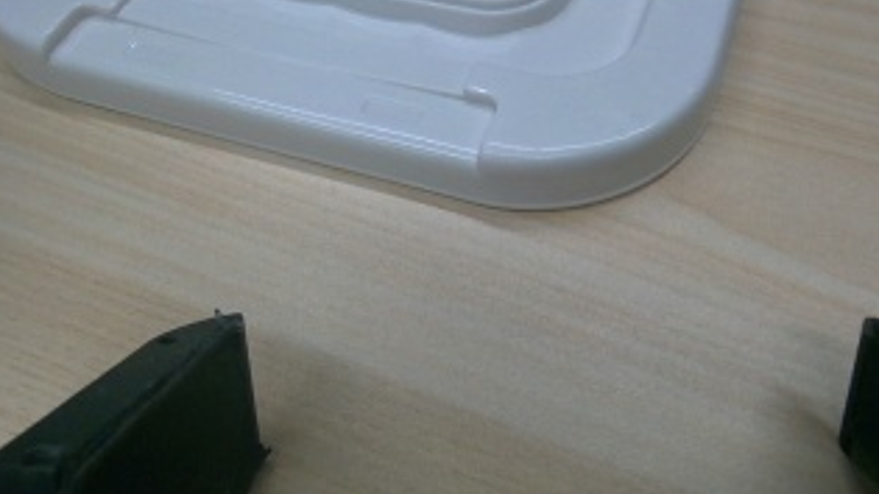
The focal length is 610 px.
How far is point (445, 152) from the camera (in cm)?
11.1
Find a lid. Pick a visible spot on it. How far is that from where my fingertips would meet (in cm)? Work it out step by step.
Where the fingertips would meet: pixel (540, 330), depth: about 11.2 cm
Lid: pixel (364, 57), depth: about 12.4 cm
Forward = object depth - fingertip depth = 12.4 - 11.2 = 1.2 cm
Right of the fingertips: about -3.5 cm
Down from the fingertips: about -5.5 cm
Total distance = sqrt(forward^2 + right^2 + down^2) = sqrt(1.2^2 + (-3.5)^2 + (-5.5)^2) = 6.6 cm
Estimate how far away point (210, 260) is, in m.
0.113
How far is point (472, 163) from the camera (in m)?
0.110
